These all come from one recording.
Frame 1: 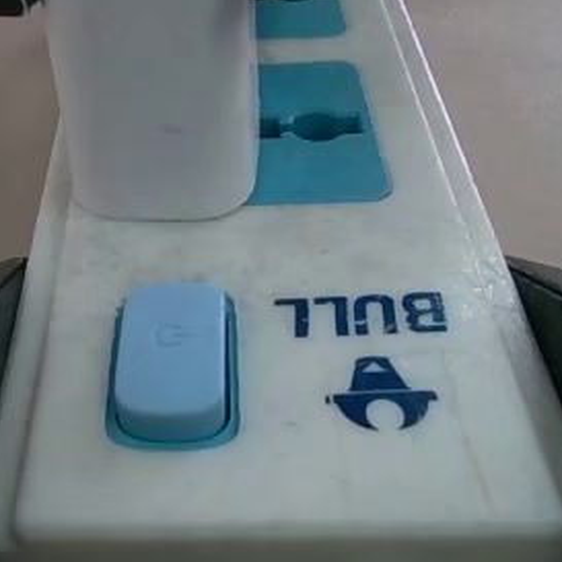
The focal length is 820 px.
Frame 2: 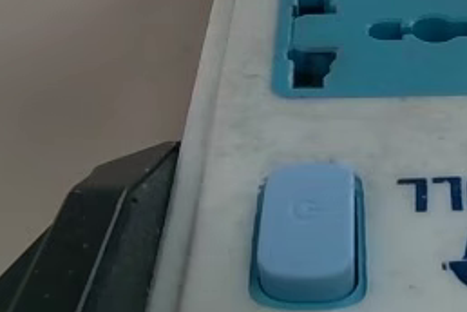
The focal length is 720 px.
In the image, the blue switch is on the right.
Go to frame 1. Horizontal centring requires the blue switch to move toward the right.
